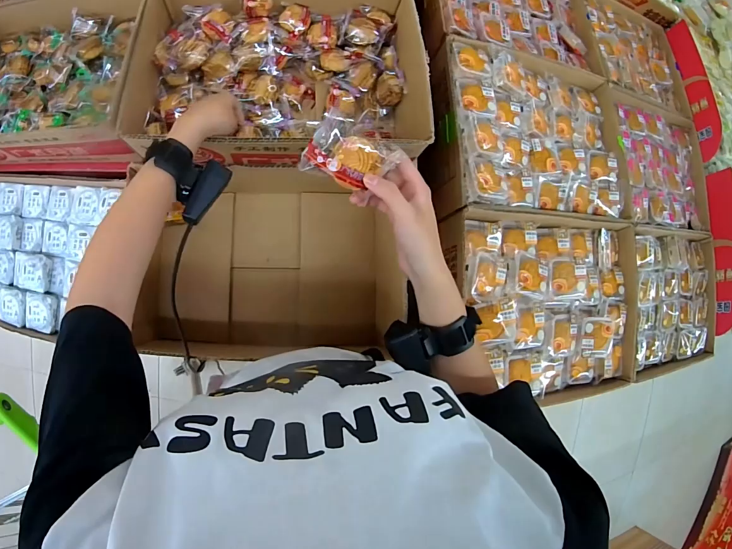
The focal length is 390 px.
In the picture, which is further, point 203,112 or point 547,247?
point 547,247

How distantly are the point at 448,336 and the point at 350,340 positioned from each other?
31.0 centimetres

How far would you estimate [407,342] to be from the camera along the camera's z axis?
0.39 meters

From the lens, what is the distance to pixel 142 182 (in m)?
0.31

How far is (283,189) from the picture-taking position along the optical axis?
2.060 feet

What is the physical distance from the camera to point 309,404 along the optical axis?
0.27m

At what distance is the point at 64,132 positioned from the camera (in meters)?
0.37

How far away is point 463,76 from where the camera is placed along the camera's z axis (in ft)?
1.80

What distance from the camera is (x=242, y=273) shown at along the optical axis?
627 mm

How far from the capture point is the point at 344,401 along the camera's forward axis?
0.905 ft

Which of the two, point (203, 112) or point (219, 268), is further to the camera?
point (219, 268)

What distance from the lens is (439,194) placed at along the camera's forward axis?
0.61 metres

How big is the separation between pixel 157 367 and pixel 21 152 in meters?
0.97

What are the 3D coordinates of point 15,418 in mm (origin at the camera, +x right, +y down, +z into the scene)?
(-398, 194, 297)

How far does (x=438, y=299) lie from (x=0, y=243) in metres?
0.72

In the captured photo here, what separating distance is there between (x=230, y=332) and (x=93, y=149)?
371 millimetres

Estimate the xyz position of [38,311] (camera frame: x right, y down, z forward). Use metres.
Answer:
(-0.525, 0.080, 0.465)

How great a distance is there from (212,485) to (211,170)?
311mm

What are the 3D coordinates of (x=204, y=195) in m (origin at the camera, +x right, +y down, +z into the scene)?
(-0.165, -0.081, 0.370)

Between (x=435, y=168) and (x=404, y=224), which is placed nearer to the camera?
(x=404, y=224)

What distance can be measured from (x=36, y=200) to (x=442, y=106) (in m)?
0.73
